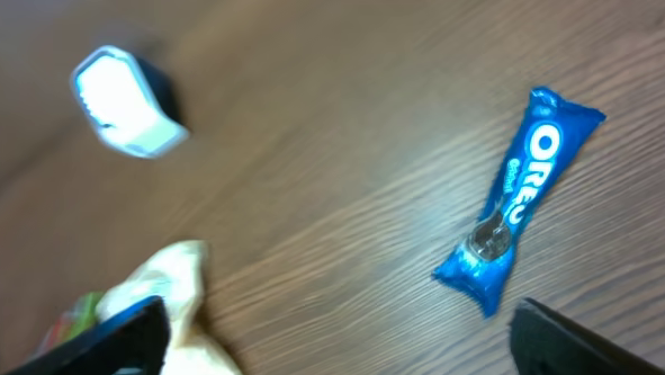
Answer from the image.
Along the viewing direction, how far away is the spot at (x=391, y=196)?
14.8 in.
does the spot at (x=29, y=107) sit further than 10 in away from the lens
Yes.
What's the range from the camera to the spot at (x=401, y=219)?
14.5 in.
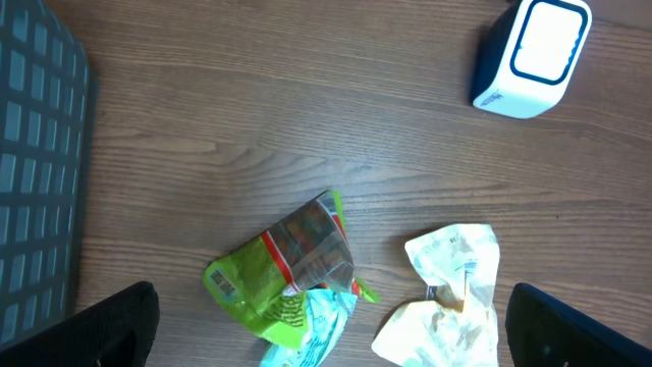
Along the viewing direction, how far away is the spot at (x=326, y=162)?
15.9 in.
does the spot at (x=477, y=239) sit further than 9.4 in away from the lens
Yes.
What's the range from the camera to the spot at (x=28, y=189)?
9.9 in.
